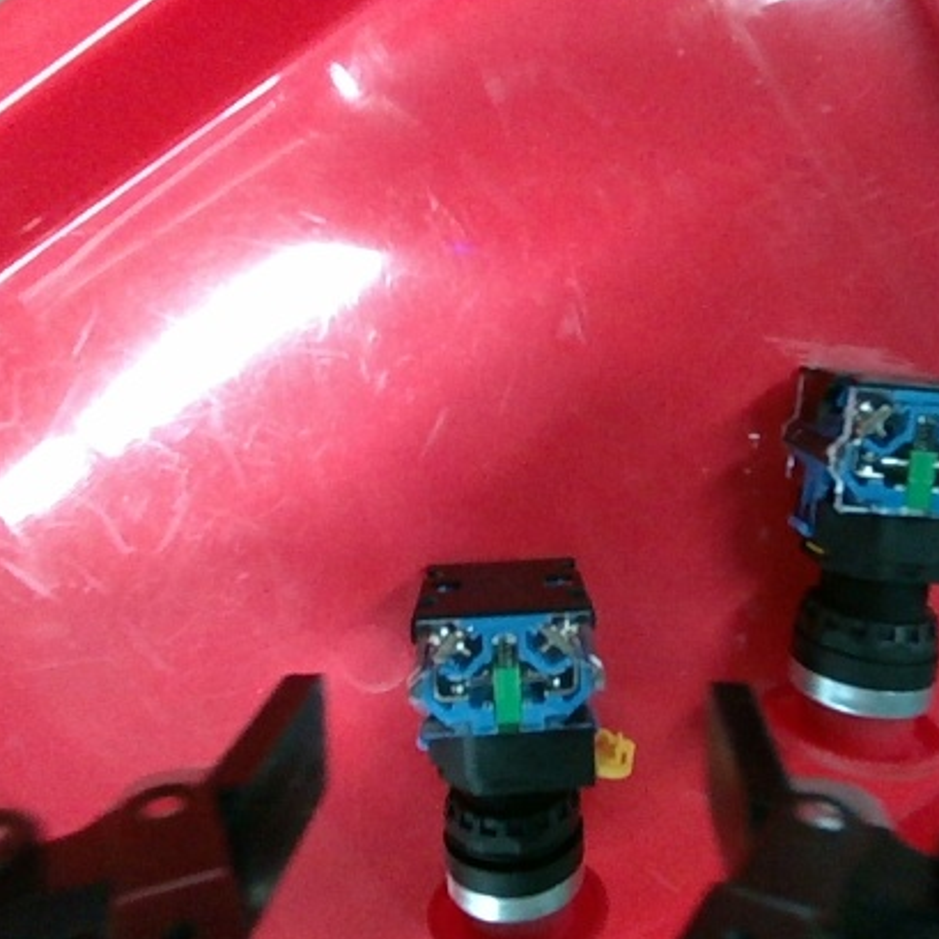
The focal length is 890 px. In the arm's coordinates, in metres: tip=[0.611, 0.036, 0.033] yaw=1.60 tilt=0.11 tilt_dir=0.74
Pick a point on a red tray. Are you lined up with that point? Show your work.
Red tray: pixel (393, 212)
Spot straight below the gripper: (515, 744)
Gap right in the picture ≈ -0.020 m
Gap up in the picture ≈ 0.100 m
Picture right, in the arm's axes = (cos(yaw), sin(yaw)) = (cos(1.60), sin(1.60)) = (-0.029, 1.000)
Picture up, in the arm's axes = (-sin(yaw), cos(yaw)) = (-1.000, -0.029)
Move = gap right × picture right + gap up × picture up = -0.020 × (-0.029, 1.000) + 0.100 × (-1.000, -0.029) = (-0.099, -0.023) m
Target = tip + move = (0.611, 0.036) + (-0.099, -0.023) = (0.512, 0.013) m
Distance to move = √((-0.099)² + (-0.023)²) = 0.102 m
Lined up (within 0.02 m)? 0.102 ≥ 0.02, so no
